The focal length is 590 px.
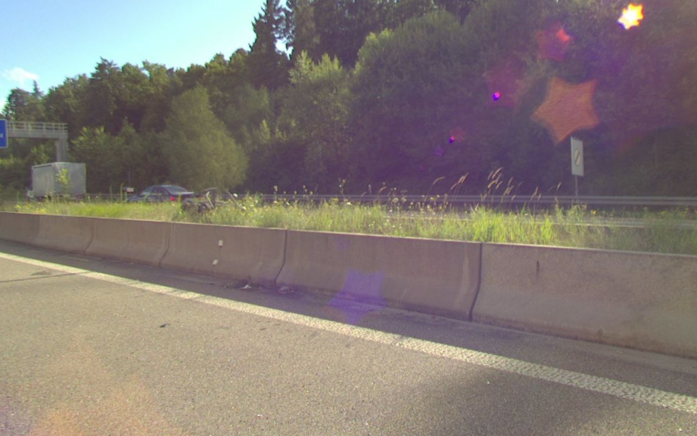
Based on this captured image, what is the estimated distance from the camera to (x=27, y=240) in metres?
16.8

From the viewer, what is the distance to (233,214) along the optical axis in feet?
35.5

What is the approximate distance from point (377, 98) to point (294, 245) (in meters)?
31.0

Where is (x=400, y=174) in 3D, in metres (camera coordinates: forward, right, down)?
(37.53, 3.32, -2.73)

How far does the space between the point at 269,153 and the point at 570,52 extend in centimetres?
2289

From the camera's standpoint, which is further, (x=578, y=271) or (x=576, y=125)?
(x=576, y=125)

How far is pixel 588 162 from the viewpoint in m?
27.7

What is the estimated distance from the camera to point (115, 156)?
218 ft

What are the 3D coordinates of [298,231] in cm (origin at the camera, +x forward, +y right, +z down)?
(898, -73, 19)

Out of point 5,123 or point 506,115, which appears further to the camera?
point 5,123

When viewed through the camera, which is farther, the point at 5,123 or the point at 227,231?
the point at 5,123

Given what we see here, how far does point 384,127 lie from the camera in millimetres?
34420

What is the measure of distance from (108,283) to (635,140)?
27.3 metres

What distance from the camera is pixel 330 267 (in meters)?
8.33

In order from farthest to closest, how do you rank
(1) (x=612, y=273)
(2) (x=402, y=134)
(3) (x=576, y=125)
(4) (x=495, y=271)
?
(2) (x=402, y=134) > (3) (x=576, y=125) > (4) (x=495, y=271) > (1) (x=612, y=273)

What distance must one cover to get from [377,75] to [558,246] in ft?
102

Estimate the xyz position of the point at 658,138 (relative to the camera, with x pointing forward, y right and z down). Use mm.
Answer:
(25431, 13887, -3427)

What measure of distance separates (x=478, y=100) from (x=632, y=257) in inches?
1038

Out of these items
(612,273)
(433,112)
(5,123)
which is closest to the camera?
(612,273)

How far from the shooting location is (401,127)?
33.5m

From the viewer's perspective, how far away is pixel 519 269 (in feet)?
20.3

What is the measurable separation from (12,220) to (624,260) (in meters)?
17.7

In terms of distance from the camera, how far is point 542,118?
101 ft
